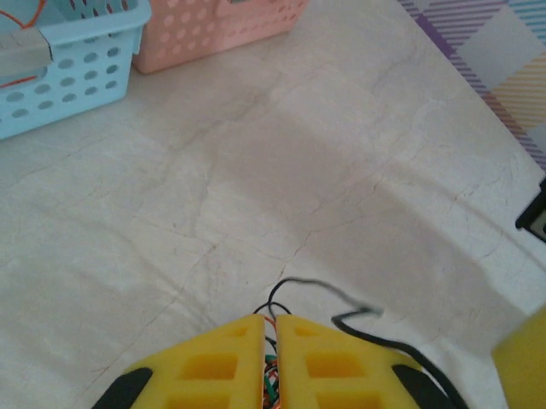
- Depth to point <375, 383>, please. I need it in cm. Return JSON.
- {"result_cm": 5.8}
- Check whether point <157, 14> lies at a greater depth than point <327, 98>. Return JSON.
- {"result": false}
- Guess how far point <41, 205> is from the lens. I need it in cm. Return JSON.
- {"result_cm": 20.4}
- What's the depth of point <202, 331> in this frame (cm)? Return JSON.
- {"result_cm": 21.2}
